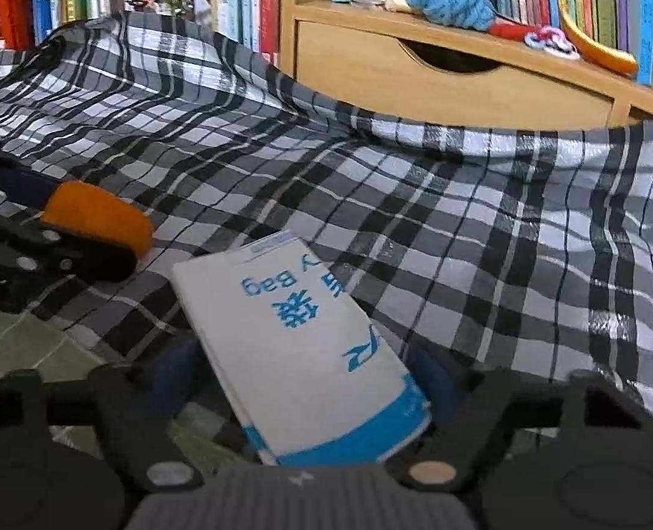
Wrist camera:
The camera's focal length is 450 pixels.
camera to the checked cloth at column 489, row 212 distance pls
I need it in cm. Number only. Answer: 24.1
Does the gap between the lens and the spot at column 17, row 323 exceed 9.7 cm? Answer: Yes.
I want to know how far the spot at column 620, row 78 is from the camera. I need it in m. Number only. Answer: 0.228
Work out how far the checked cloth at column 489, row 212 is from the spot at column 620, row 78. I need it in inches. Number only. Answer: 5.3
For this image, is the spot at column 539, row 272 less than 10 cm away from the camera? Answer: No.
